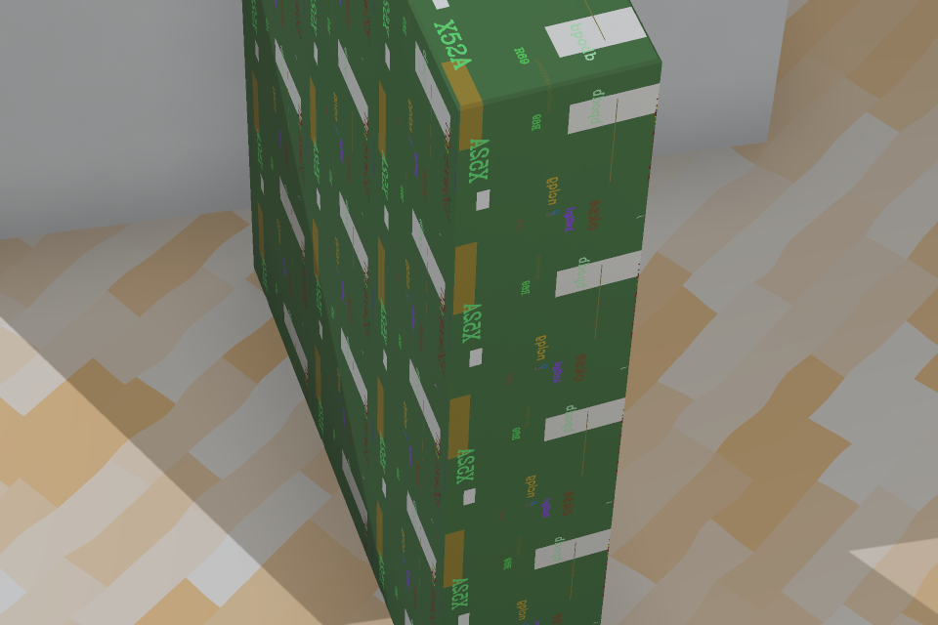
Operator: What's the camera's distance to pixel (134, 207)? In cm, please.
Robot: 108.2 cm.
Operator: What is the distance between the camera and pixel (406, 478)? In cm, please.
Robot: 90.7 cm.
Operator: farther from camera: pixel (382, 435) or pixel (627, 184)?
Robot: Pixel (382, 435).
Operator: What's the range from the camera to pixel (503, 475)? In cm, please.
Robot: 86.3 cm.
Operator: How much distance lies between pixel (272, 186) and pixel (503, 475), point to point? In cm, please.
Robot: 17.9 cm.
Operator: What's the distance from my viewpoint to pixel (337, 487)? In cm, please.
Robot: 102.0 cm.
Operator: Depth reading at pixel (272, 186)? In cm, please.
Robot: 100.2 cm.
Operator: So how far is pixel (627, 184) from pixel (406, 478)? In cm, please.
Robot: 16.1 cm.
